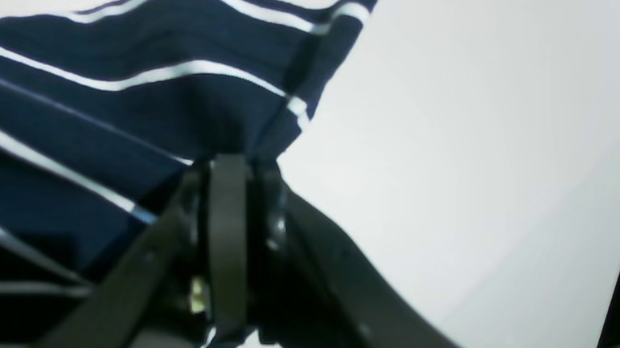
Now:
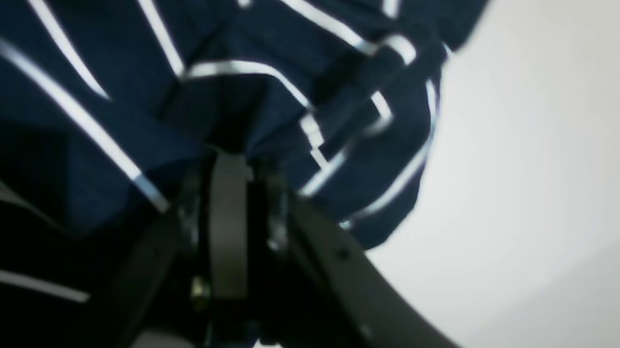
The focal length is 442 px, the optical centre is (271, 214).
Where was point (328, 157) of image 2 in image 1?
hidden
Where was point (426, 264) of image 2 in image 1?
out of view
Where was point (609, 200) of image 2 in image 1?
[422, 285]
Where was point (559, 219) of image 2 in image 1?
hidden
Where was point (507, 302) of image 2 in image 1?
out of view
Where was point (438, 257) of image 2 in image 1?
out of view
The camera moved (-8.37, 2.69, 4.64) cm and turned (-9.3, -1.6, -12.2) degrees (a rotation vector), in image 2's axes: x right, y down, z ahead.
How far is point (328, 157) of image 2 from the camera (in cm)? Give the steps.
Match in image 1: hidden, so can't triangulate
Estimated depth ≈ 14.8 cm
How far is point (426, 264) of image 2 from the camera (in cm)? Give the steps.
Match in image 1: out of view, so can't triangulate
Estimated depth ≈ 20.0 cm
